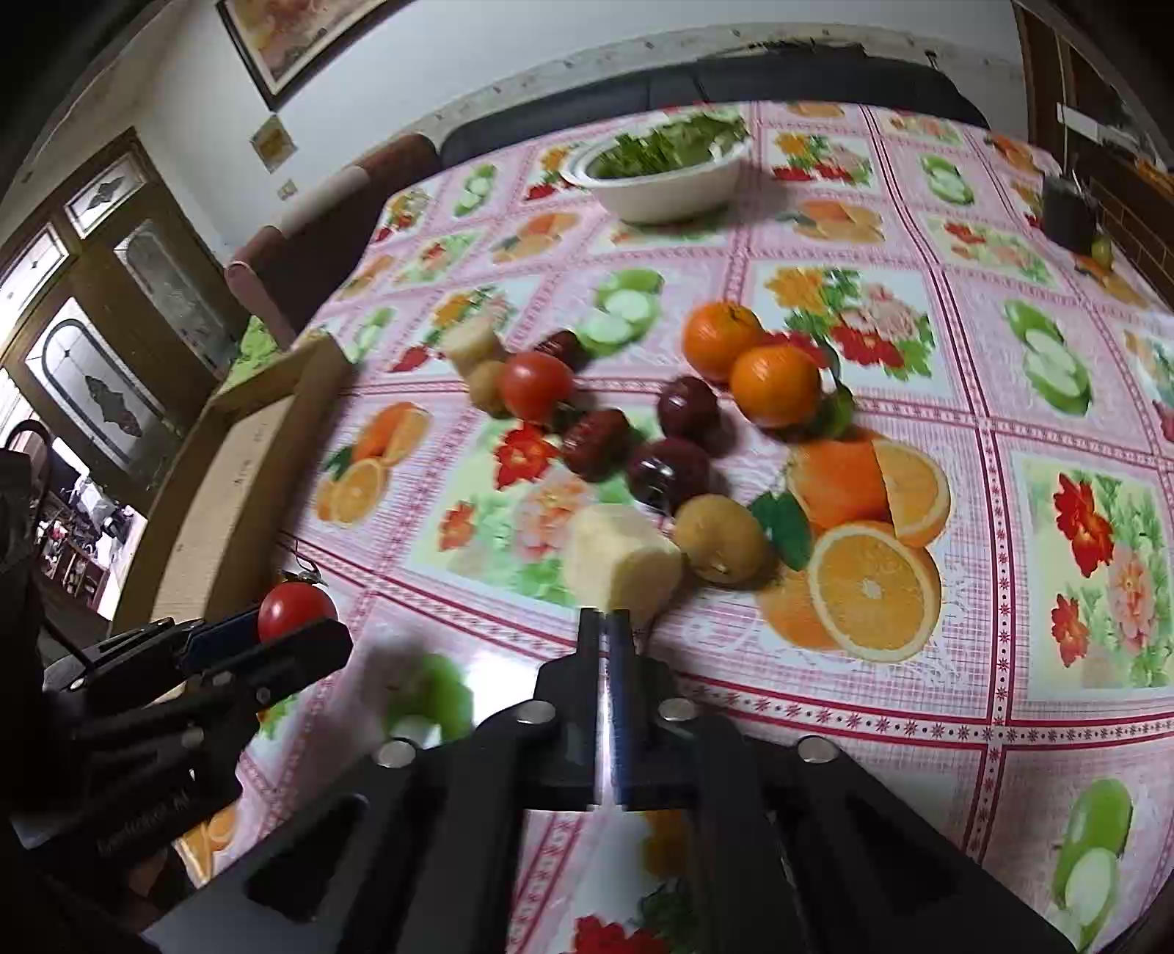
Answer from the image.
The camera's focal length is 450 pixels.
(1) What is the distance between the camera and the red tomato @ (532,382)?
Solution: 18.6 cm
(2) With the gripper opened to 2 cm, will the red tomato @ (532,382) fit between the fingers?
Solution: no
